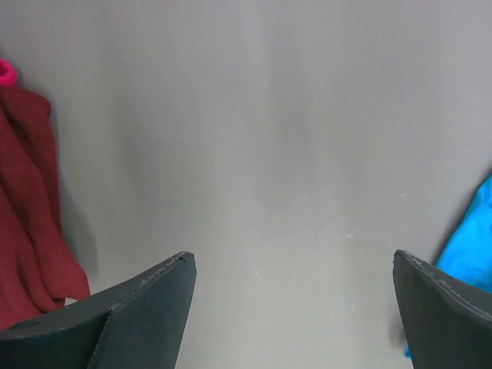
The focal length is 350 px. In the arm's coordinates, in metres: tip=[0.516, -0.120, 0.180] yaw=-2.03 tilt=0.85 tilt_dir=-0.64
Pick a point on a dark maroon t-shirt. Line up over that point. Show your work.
Dark maroon t-shirt: at (28, 222)
Going straight down, the gripper lands at: (257, 230)
Offset right in the picture ≈ -0.154 m
Offset up in the picture ≈ 0.012 m
Picture right, in the arm's axes = (cos(yaw), sin(yaw)) = (cos(-2.03), sin(-2.03)) = (-0.443, -0.896)
Picture up, in the arm's axes = (-sin(yaw), cos(yaw)) = (0.896, -0.443)
Move = offset right * picture right + offset up * picture up = -0.154 * (-0.443, -0.896) + 0.012 * (0.896, -0.443) = (0.079, 0.133) m
New position = tip + move = (0.516, -0.120) + (0.079, 0.133) = (0.595, 0.013) m
Length of the move = sqrt(0.079^2 + 0.133^2) = 0.155 m
Already lined up (within 0.02 m)? 0.155 >= 0.02, so no
